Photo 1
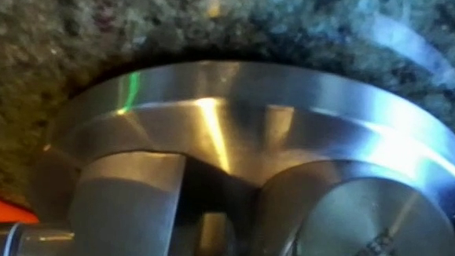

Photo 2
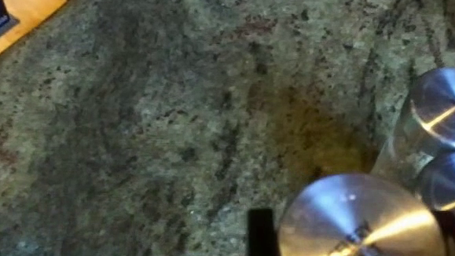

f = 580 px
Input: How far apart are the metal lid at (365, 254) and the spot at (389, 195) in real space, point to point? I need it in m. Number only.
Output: 0.020
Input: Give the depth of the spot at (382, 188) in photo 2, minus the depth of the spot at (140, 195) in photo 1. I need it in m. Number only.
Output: -0.045
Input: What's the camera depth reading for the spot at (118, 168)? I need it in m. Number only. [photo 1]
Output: 0.206
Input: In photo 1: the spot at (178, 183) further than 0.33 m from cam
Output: no
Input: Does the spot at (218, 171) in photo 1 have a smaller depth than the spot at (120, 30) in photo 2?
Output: yes
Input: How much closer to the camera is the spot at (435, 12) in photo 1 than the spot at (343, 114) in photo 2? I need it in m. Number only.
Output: 0.177
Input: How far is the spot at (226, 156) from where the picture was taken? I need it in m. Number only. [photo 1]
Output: 0.205
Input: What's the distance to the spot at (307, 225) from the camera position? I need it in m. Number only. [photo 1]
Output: 0.156
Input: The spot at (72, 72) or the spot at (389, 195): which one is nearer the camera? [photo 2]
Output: spot at (389, 195)
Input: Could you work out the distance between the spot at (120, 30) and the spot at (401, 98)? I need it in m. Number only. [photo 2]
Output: 0.186
